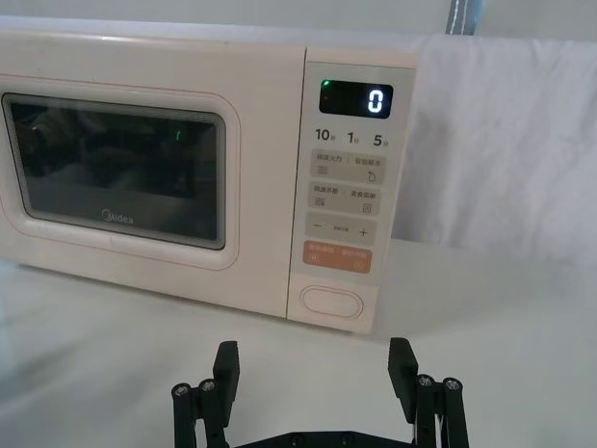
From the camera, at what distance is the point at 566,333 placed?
1.307 feet

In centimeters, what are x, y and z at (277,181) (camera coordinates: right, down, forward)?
(-1.7, -3.5, 31.1)

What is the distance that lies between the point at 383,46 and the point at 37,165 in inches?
19.52

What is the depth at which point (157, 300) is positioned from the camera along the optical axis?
0.392 metres

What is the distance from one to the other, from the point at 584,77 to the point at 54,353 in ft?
2.351

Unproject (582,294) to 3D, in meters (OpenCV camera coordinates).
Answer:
(0.359, 0.089, 0.477)

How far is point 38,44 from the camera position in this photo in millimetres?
305

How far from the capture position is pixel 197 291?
0.372m

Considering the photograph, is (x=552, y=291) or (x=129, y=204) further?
(x=552, y=291)

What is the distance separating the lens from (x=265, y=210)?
0.323m

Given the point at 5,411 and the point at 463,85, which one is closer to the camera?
the point at 5,411

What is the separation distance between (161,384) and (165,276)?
11.2 centimetres

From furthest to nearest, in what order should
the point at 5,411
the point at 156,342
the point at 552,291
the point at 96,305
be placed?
the point at 552,291
the point at 96,305
the point at 156,342
the point at 5,411

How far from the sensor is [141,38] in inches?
11.48

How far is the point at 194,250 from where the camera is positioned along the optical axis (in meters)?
0.357

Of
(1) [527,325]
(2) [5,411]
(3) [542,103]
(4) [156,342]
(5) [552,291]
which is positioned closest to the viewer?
(2) [5,411]

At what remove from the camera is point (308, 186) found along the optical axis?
1.003 feet

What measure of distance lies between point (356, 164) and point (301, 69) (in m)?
0.080

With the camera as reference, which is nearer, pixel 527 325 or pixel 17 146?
pixel 17 146

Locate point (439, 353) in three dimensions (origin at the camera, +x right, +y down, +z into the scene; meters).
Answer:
(0.132, 0.121, 0.355)

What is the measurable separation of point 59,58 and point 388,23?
24.51 inches

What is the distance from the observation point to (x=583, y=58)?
1.719 feet

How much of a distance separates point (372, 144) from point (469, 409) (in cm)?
22.1
